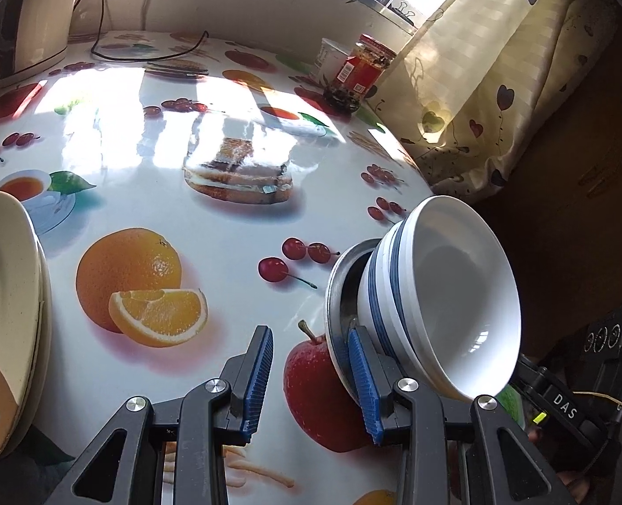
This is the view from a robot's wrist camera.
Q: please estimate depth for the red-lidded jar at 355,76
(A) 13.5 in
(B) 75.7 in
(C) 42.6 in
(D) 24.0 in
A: A
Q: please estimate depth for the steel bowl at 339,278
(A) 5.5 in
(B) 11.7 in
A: A
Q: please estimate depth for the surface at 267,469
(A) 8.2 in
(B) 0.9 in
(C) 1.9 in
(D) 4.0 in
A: D
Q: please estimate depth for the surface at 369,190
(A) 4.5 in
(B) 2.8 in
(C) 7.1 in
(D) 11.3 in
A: D
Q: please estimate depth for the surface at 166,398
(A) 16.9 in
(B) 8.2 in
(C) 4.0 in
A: C
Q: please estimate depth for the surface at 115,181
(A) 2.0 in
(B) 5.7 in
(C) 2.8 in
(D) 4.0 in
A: B
